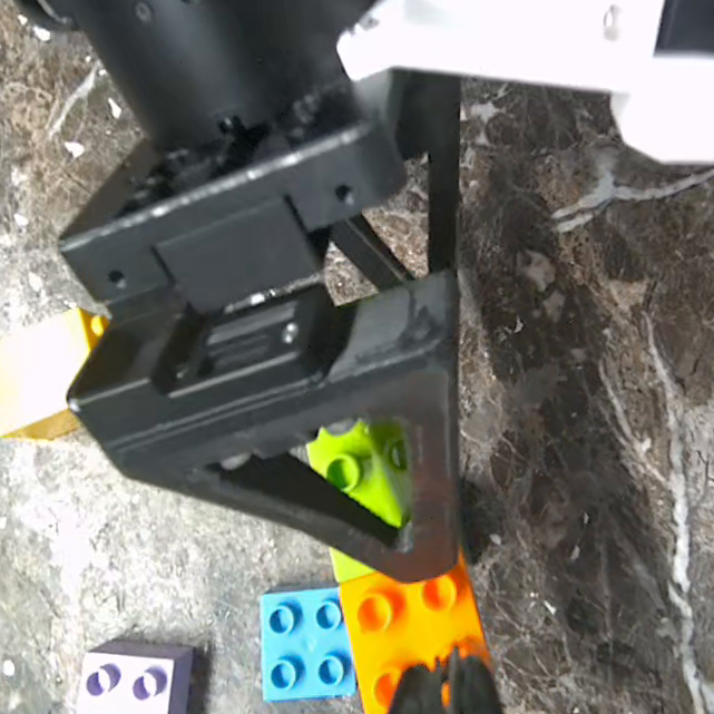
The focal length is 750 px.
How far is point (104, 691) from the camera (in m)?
0.25
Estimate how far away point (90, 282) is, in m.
0.13
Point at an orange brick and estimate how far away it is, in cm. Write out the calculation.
Pixel: (409, 622)
Edge pixels: (354, 662), (483, 631)
Span in pixels = sqrt((483 - 354)^2 + (662 - 631)^2) = 133 px
Actual span: about 3.2 cm
Distance from the camera = focal length * actual span / span in pixels = 750 * 3.2 / 133 = 18.0 cm
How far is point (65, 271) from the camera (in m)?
0.31
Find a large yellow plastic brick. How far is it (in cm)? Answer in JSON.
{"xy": [30, 367], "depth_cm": 26.9}
